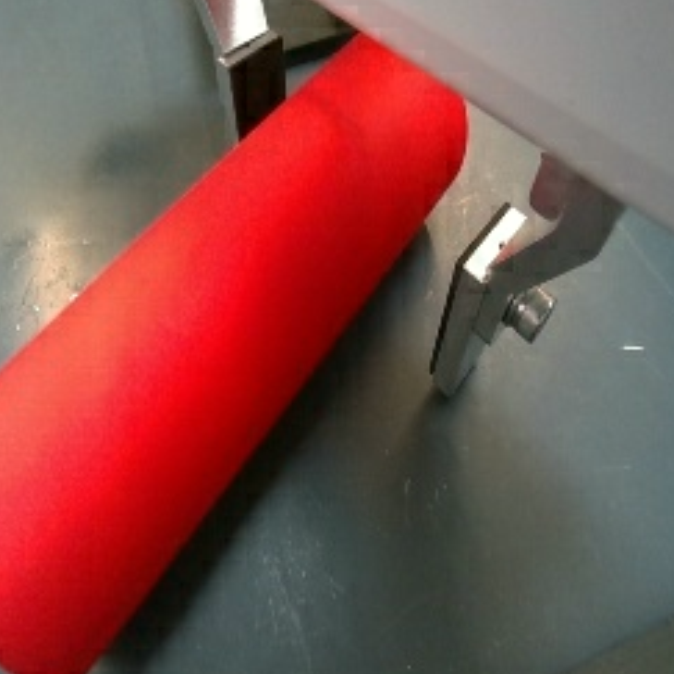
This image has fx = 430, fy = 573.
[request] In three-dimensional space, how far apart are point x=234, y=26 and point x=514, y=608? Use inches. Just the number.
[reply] 5.8
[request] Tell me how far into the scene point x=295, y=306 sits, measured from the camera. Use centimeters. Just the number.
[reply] 10.2
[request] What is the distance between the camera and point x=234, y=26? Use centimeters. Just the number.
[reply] 13.4
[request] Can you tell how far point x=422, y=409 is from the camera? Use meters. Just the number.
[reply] 0.132
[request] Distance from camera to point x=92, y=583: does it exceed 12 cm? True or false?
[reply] false
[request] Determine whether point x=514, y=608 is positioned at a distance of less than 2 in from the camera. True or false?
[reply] false
